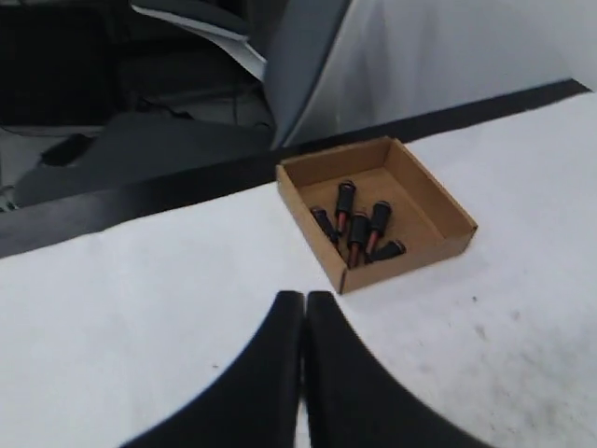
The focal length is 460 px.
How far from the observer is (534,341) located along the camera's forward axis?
421 millimetres

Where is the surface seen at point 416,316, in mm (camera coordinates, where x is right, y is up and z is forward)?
(109, -105, 429)

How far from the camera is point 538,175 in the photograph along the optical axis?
603 millimetres

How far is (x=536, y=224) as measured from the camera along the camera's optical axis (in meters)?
0.53

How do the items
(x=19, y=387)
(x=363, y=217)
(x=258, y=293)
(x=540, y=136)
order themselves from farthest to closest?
(x=540, y=136) → (x=363, y=217) → (x=258, y=293) → (x=19, y=387)

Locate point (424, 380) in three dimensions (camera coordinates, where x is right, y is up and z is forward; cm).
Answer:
(10.4, -14.6, 38.4)

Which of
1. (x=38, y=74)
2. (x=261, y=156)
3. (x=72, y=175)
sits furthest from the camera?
(x=38, y=74)

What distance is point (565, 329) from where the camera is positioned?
432 mm

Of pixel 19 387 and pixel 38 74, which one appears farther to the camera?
pixel 38 74

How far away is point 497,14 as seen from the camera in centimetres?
82.1

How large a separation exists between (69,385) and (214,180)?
0.849 ft

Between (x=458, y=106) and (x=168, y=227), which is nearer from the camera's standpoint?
(x=168, y=227)

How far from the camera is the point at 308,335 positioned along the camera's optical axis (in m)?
0.10

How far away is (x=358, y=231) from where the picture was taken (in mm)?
477

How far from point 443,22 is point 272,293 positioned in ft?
2.41

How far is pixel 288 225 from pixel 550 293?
27.2cm

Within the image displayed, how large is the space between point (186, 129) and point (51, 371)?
2.629 feet

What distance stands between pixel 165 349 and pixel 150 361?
0.048 ft

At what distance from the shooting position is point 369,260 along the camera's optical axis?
454 millimetres

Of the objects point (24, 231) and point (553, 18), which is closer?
point (24, 231)

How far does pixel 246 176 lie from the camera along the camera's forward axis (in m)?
0.55

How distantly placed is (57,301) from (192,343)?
0.13m

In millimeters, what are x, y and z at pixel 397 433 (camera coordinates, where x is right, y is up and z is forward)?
(13, -30, 61)
